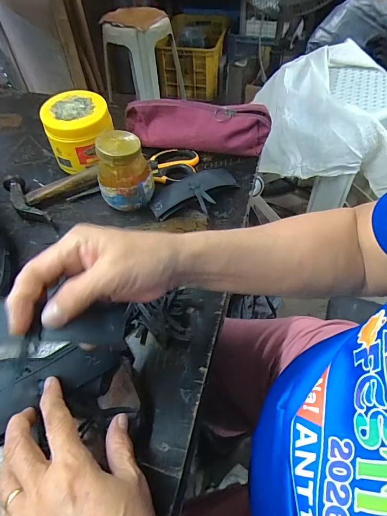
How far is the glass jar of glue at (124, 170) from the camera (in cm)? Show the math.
Edges: (113, 129), (133, 211)
True size ≈ 11.0 cm
Size in the image = √((133 − 113)² + (211 − 129)²) = 84 px
Focal length ≈ 340 px
Distance from the camera = focal length × true size / size in the image = 340 × 11.0 / 84 = 44.5 cm
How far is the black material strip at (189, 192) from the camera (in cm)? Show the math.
Edges: (153, 214), (235, 178)
True size ≈ 12.6 cm
Size in the image = √((235 − 153)² + (214 − 178)²) = 90 px
Distance from the camera = focal length × true size / size in the image = 340 × 12.6 / 90 = 47.6 cm
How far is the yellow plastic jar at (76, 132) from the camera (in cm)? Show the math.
Edges: (64, 92), (94, 164)
True size ≈ 11.8 cm
Size in the image = √((94 − 64)² + (164 − 92)²) = 78 px
Distance from the camera = focal length × true size / size in the image = 340 × 11.8 / 78 = 51.4 cm
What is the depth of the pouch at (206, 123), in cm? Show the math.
Edges: (125, 121), (271, 130)
True size ≈ 23.1 cm
Size in the image = √((271 − 125)² + (130 − 121)²) = 146 px
Distance from the camera = focal length × true size / size in the image = 340 × 23.1 / 146 = 53.8 cm
